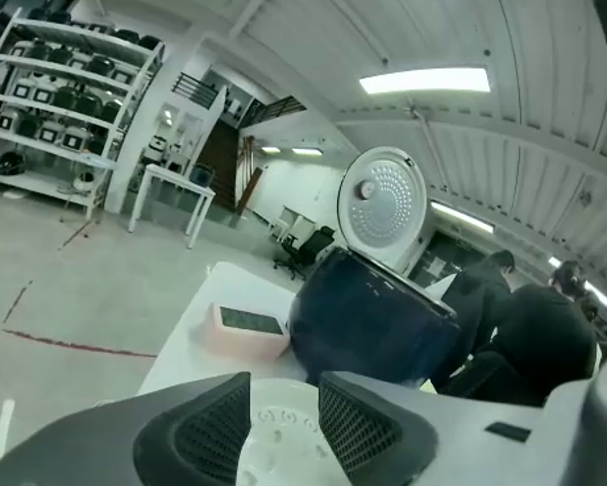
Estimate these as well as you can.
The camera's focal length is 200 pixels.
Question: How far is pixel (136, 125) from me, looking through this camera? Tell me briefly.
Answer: Estimated at 1.76 metres.

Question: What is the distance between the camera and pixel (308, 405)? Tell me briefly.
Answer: 0.20 metres.

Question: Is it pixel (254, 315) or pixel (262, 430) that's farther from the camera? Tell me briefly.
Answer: Looks like pixel (254, 315).

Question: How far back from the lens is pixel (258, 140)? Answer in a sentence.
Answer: I'd say 5.51 metres.

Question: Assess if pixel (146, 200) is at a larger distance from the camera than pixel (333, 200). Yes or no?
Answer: no

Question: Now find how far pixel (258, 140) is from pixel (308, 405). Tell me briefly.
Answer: ~6.34 metres

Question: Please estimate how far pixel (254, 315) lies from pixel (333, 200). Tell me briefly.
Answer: Estimated: 4.13 metres.

